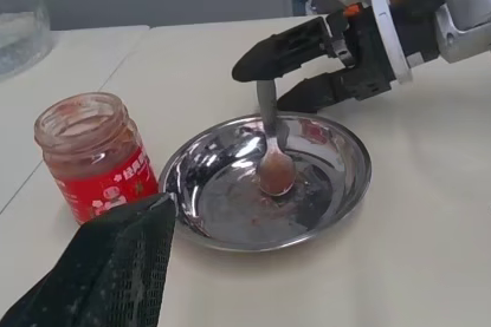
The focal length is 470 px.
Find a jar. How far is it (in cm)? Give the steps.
Location: (86, 133)
Edge pixels: (49, 171), (138, 134)
Size in pixels = sqrt((138 - 49)^2 + (171 - 134)^2) = 96 px
Physical size ≈ 5.8 cm
Depth = focal length * physical size / size in pixels = 470 * 5.8 / 96 = 28.4 cm
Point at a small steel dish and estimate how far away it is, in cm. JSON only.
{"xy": [225, 213], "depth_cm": 31.9}
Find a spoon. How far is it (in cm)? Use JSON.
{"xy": [276, 169], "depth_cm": 33.8}
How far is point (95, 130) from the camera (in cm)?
28.8
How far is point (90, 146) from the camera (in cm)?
29.0
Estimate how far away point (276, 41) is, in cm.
33.7
